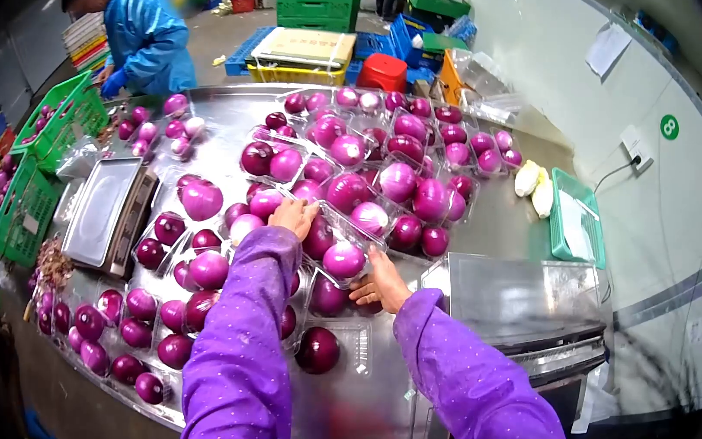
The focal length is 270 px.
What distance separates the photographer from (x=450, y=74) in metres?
1.497

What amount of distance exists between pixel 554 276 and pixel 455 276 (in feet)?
0.884

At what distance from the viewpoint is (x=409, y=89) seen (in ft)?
6.132

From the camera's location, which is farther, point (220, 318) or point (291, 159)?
point (291, 159)

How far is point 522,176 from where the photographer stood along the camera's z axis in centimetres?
74.5

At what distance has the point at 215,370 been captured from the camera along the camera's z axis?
0.759ft

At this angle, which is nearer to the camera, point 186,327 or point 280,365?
point 280,365

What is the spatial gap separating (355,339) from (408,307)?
216 millimetres

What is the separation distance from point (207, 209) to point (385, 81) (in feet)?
4.693

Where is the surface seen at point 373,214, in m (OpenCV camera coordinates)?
(0.047, -0.010, 0.548)

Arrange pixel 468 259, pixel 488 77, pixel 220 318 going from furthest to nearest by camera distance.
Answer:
pixel 488 77
pixel 468 259
pixel 220 318

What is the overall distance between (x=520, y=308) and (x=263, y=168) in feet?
2.094

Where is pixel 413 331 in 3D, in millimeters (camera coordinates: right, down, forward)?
(90, 162, 355)

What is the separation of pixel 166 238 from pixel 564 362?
938 millimetres

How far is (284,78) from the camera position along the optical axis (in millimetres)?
1294

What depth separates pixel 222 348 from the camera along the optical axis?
0.263 m

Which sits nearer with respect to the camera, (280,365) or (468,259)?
(280,365)

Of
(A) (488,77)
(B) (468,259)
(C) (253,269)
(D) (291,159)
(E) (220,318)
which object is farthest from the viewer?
(A) (488,77)

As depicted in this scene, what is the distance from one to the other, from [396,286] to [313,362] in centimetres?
22.3

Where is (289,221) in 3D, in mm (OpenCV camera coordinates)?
(-107, 4, 453)

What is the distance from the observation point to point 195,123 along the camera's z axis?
68.9 centimetres

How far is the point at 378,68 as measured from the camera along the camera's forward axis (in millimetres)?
1527

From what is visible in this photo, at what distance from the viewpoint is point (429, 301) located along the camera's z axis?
1.208 feet
